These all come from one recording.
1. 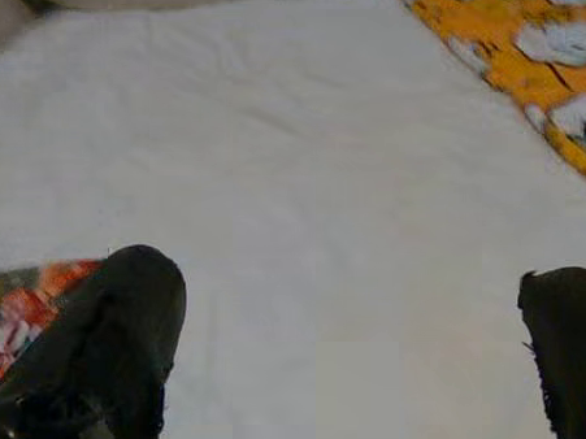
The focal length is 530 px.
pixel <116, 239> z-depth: 442 millimetres
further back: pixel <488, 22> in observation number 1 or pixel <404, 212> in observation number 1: pixel <488, 22> in observation number 1
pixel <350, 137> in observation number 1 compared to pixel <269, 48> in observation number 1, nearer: pixel <350, 137> in observation number 1
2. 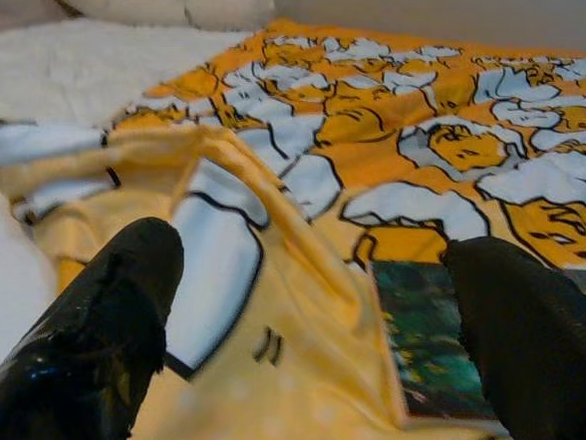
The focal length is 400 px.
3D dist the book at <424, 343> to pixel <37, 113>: 675 millimetres
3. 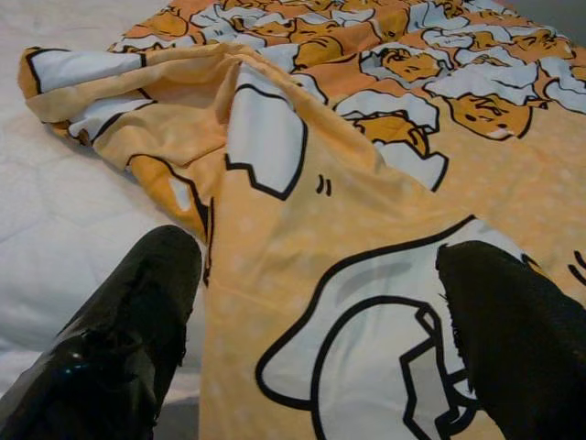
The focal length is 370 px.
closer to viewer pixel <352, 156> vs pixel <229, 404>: pixel <229, 404>
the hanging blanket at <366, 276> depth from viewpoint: 271 millimetres
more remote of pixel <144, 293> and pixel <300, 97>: pixel <300, 97>
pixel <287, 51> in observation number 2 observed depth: 948 millimetres
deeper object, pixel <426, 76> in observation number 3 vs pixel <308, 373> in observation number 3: pixel <426, 76> in observation number 3
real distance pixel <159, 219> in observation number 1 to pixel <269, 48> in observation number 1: 437 millimetres
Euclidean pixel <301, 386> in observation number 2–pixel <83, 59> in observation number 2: 946 millimetres
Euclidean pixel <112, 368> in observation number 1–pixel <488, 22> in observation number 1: 878 millimetres
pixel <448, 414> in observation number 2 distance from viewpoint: 236 millimetres
